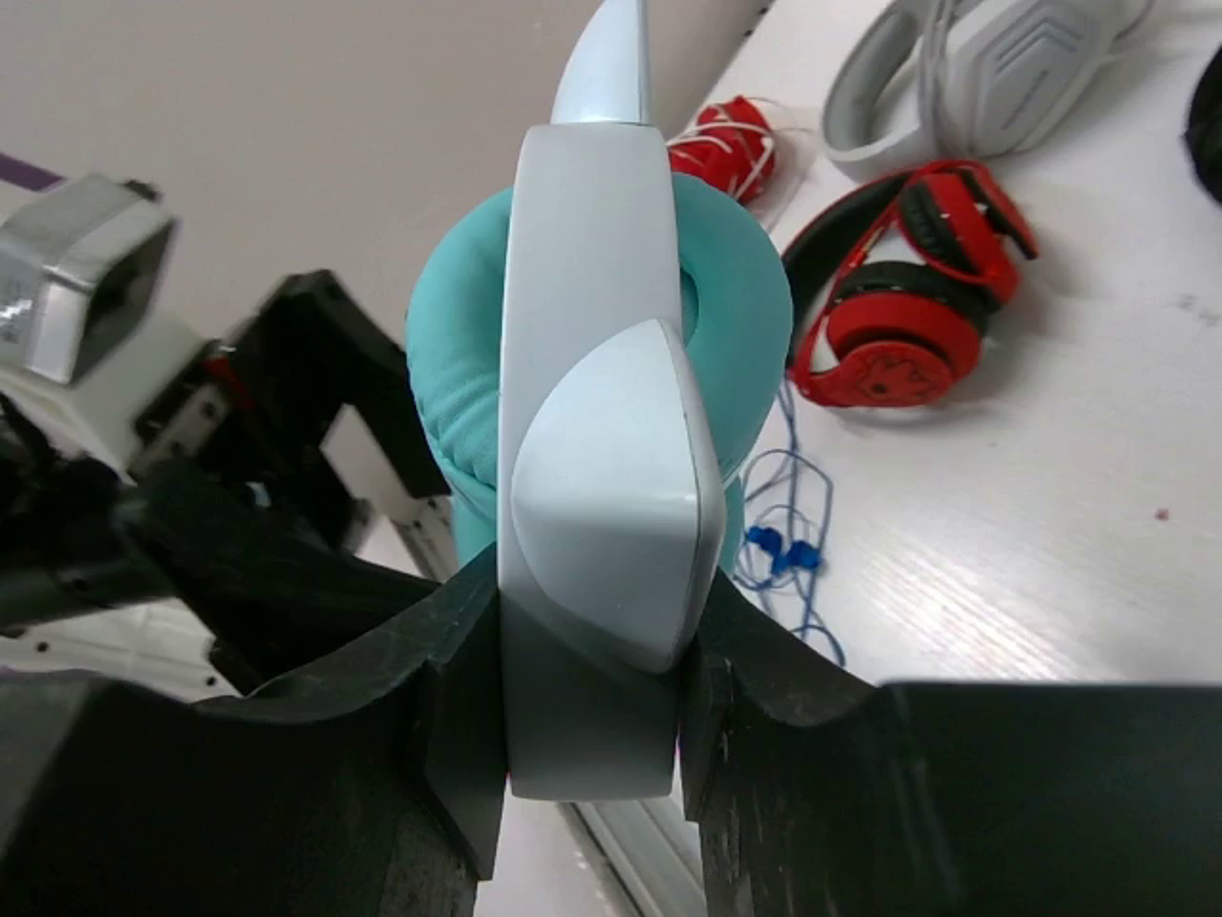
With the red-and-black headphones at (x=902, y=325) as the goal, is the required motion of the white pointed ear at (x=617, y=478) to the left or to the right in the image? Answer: right
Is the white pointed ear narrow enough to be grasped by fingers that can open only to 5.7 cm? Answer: yes
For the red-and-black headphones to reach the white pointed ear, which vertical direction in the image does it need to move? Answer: down
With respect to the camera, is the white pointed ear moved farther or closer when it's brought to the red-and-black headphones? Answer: farther
